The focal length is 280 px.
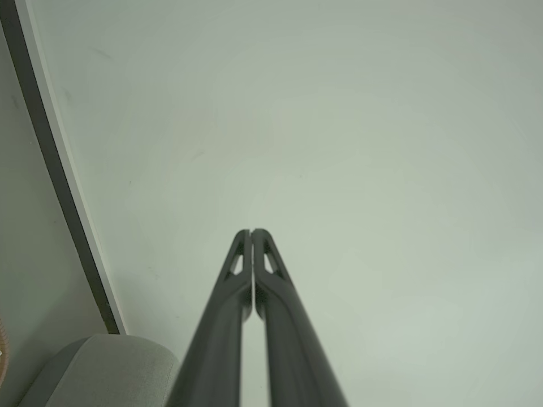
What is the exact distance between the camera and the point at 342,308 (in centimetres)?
85.5

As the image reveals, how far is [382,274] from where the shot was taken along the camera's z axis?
79.8cm

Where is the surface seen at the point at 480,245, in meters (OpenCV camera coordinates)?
(0.555, 0.111, 0.759)

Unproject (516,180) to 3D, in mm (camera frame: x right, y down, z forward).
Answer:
(579, -54, 680)

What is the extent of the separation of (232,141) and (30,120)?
0.452 m

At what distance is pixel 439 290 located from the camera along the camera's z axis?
32.70 inches

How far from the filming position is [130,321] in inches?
33.36

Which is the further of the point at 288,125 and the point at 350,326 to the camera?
the point at 350,326

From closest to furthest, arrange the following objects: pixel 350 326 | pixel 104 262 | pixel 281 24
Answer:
pixel 281 24 < pixel 104 262 < pixel 350 326

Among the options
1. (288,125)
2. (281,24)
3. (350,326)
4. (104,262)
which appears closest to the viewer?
(281,24)

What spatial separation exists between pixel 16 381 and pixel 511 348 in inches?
57.98

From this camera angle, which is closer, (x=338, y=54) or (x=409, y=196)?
(x=338, y=54)

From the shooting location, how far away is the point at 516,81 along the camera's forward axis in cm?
58.7

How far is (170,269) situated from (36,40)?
23.79 inches

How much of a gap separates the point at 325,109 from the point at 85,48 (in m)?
0.501

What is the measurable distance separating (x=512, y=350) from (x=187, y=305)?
1.142 m

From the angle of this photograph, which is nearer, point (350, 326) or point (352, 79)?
point (352, 79)

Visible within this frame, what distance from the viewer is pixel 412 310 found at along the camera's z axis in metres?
0.866

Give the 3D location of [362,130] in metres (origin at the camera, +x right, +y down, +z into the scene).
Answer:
(0.198, -0.158, 0.623)

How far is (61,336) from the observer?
0.641 metres

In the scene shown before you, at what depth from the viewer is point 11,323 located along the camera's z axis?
0.493 meters

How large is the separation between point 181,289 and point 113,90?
0.556 m

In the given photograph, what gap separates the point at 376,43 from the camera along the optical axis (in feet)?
1.806
